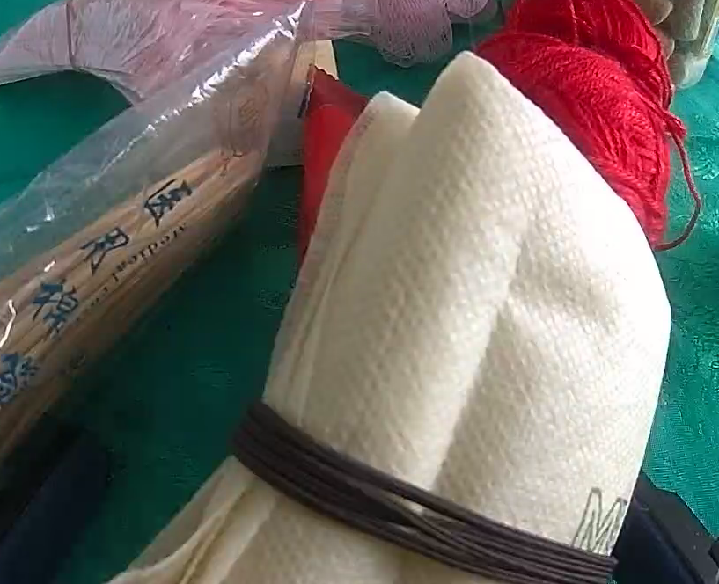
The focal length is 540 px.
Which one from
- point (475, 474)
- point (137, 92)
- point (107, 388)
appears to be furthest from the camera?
point (137, 92)

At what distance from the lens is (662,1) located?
0.517 ft

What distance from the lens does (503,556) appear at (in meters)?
0.056

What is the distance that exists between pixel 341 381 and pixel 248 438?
1.3 centimetres

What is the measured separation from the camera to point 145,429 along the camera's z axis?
0.366 feet

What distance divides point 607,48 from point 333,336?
111mm

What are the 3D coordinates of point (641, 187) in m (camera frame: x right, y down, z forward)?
(0.062, -0.022, 0.105)

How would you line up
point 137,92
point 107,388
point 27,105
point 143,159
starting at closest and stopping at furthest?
point 143,159
point 107,388
point 137,92
point 27,105

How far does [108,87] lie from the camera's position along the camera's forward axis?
0.182 m

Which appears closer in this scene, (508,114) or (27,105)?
(508,114)

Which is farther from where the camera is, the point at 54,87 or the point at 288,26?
the point at 54,87

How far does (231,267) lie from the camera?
136 millimetres

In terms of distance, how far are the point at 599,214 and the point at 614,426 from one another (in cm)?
3.0

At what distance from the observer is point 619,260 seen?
0.071 metres

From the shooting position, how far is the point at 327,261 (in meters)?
0.070

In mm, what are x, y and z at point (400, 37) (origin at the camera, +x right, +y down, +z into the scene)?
(15, -86, 170)

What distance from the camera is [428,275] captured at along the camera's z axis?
6.1cm

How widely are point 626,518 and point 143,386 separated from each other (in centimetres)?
10.5

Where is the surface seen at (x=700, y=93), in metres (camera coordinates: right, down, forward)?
(0.156, -0.088, 0.199)

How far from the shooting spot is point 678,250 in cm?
14.6

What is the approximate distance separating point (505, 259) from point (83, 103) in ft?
0.584

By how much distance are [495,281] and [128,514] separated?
89 millimetres
